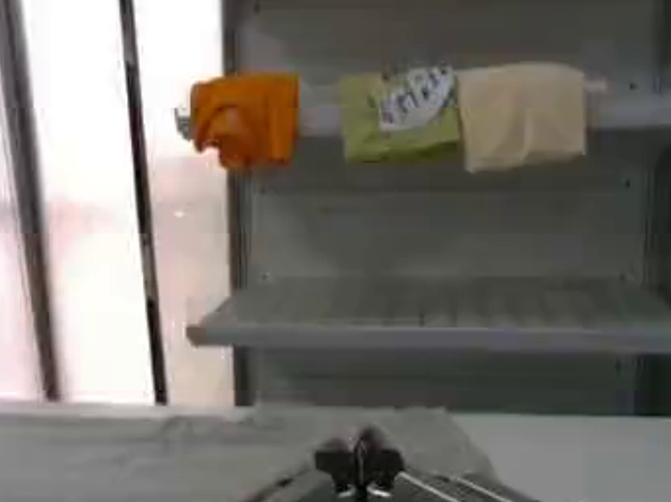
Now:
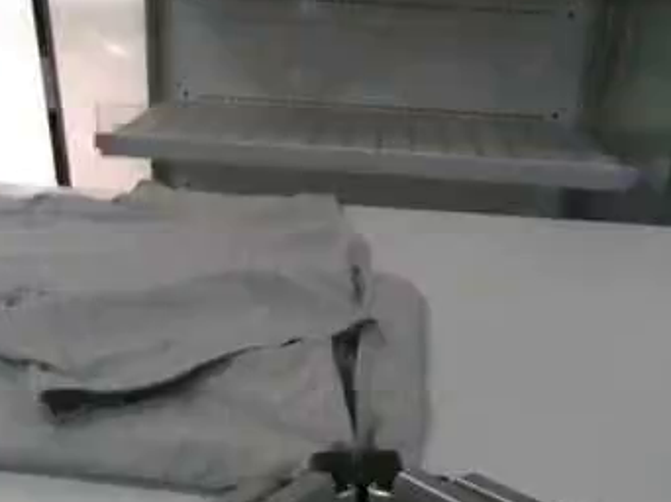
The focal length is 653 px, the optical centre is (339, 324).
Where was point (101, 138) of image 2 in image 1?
[192, 329]
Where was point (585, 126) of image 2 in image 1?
[654, 283]
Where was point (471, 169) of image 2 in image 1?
[551, 340]
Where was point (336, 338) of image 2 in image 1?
out of view
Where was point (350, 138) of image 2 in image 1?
[426, 315]
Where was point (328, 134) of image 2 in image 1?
[405, 313]
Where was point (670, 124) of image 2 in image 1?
out of view
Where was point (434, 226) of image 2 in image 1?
[541, 432]
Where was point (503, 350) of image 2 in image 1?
out of view
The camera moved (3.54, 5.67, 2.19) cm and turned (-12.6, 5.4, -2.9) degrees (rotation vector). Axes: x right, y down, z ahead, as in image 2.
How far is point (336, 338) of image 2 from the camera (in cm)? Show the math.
In image 1: out of view, so can't triangulate
Depth by eye ≈ 34.8 cm
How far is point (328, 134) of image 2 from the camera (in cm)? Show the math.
In image 1: (405, 313)
Lens distortion: small
Without the rotation = (405, 313) rotated by (12.6, -5.4, 2.9) degrees = (348, 169)
Shift in y = 169 − 134 = 35 px
Pixels from centre = 169 − 324 = -155 px
Depth = (focal length × move down − pixels from centre × move ahead) ÷ shift = (653 × 5.67 − (-155) × 2.19) ÷ 35 = (3702.51 − (-339.45)) ÷ 35 = 4041.96 ÷ 35 = 115.5 cm
